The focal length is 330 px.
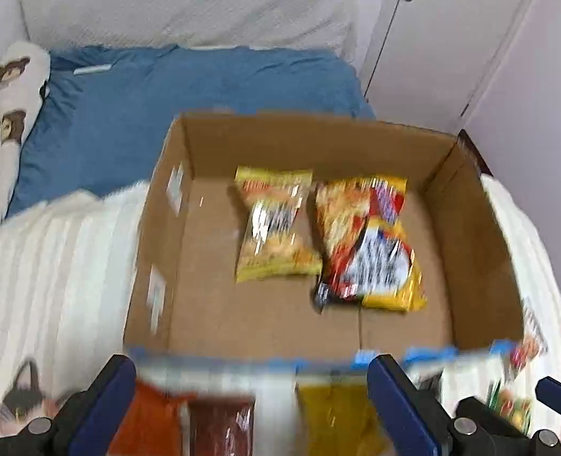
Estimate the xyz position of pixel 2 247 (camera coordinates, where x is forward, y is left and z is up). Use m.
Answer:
(0.314, 0.357, -0.013)

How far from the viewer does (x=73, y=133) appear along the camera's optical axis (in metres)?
0.916

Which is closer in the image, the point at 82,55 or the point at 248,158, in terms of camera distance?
the point at 248,158

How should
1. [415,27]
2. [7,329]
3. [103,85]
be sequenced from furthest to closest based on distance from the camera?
1. [415,27]
2. [103,85]
3. [7,329]

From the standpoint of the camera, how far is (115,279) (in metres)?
0.316

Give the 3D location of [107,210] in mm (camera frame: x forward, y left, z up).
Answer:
(368, 212, 26)

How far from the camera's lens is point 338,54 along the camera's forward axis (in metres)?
1.510

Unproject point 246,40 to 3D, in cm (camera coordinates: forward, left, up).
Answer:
(136.8, 13.8, 88.7)

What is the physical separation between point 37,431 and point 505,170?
2.321 meters

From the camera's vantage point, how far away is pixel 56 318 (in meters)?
0.280

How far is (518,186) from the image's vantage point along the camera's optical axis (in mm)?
1654

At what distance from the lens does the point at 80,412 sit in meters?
0.063

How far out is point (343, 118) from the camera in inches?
13.47

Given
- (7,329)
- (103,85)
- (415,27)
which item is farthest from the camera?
(415,27)

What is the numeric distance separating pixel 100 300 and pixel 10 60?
131.5 cm

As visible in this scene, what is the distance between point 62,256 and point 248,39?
1.398 m

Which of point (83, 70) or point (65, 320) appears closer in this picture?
point (65, 320)

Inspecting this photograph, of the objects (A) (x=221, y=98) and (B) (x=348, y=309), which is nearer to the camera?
(B) (x=348, y=309)

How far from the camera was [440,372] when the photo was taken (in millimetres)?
295

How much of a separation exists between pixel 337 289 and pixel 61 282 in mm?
298

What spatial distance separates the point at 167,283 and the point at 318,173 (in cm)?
21.7

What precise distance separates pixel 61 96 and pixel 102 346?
1.175 m

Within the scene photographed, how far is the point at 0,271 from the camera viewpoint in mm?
297
